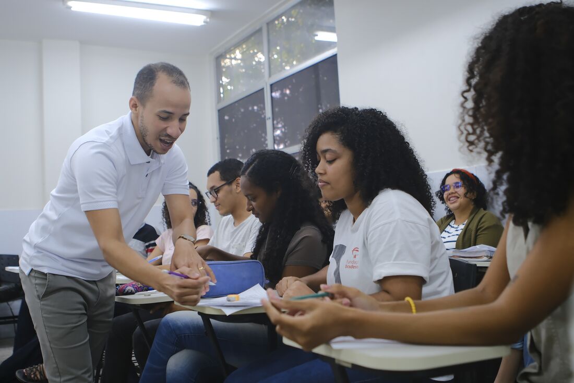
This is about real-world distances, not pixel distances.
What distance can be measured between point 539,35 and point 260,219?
5.23 feet

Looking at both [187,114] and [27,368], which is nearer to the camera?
[187,114]

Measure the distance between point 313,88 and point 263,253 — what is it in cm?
339

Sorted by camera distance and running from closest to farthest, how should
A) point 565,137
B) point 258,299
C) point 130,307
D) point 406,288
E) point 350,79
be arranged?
point 565,137 < point 406,288 < point 258,299 < point 130,307 < point 350,79

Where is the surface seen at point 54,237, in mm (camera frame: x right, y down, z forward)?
(-807, 160, 1766)

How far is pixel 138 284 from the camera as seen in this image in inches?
84.4

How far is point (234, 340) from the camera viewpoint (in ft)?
5.85

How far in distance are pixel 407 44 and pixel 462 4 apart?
1.79ft

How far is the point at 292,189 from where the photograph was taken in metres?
2.21

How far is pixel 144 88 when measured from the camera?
1780mm

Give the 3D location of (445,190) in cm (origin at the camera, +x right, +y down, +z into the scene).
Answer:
(112, -1, 360)

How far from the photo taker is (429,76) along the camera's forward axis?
3855mm

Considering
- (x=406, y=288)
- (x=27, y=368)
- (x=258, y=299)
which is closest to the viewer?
(x=406, y=288)

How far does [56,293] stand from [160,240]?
6.59 feet

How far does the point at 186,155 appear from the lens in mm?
6949

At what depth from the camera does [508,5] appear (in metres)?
3.26

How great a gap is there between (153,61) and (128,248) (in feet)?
18.3

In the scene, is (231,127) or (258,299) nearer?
(258,299)

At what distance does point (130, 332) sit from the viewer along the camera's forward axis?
2568 millimetres

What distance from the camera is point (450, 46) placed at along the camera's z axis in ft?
12.1

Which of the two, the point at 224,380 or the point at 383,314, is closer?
the point at 383,314

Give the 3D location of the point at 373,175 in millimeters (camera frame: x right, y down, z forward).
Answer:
(260, -49, 1534)

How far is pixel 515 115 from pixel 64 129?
235 inches
